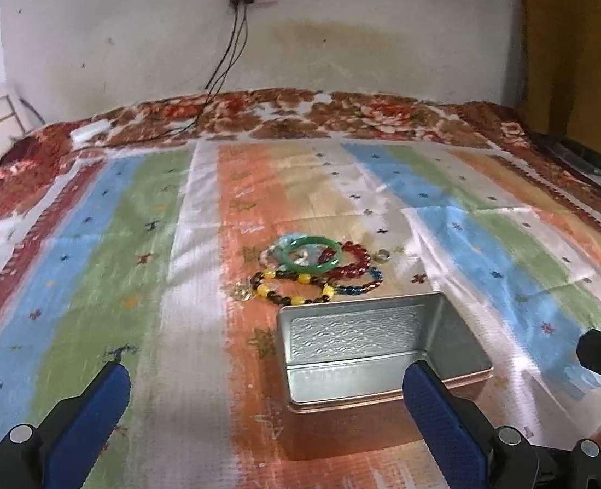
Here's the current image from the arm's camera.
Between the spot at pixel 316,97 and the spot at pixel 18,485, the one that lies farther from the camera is the spot at pixel 316,97.
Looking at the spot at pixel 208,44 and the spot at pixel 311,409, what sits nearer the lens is the spot at pixel 311,409.
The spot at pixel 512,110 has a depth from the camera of 111.7 centimeters.
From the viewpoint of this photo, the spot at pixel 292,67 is 107.5 centimeters away.
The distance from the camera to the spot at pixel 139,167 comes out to 69.5 centimeters.
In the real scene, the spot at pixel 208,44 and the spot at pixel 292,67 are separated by 30.4 centimeters, point to point.
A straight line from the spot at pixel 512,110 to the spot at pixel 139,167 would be 137.5 centimeters long.
